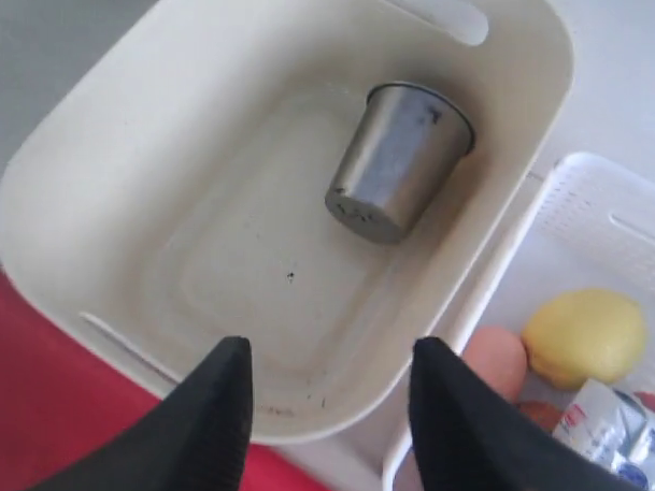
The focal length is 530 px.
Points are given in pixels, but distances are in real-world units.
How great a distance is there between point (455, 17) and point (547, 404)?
8.70 inches

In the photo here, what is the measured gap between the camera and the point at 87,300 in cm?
26.5

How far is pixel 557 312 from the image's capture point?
0.299m

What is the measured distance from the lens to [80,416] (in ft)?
1.021

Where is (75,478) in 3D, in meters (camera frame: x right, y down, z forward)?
(-0.031, 0.029, 0.067)

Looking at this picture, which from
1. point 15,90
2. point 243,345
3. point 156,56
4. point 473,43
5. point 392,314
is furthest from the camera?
point 15,90

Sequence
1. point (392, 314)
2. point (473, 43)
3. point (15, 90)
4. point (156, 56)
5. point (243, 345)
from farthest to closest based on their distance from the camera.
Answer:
1. point (15, 90)
2. point (392, 314)
3. point (473, 43)
4. point (156, 56)
5. point (243, 345)

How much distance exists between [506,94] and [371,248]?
12.3 centimetres

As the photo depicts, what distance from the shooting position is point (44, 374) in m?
0.317

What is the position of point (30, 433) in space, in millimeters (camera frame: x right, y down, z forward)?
(-168, 107, 308)

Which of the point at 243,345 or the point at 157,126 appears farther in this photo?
the point at 157,126

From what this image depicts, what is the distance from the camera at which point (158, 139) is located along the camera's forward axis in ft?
0.924

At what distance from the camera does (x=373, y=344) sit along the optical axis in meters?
0.329

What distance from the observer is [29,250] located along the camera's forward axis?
0.217 metres

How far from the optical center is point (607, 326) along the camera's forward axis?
0.286 m

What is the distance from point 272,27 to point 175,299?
0.577 ft

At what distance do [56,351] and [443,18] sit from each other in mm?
294

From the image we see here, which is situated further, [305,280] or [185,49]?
[305,280]

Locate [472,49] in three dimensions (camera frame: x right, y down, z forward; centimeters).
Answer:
(8.1, -10.9, 29.2)

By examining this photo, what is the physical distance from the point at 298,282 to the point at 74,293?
133 millimetres

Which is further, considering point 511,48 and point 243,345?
point 511,48

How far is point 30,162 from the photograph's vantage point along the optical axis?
214mm

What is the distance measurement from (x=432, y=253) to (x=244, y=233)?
0.123 meters
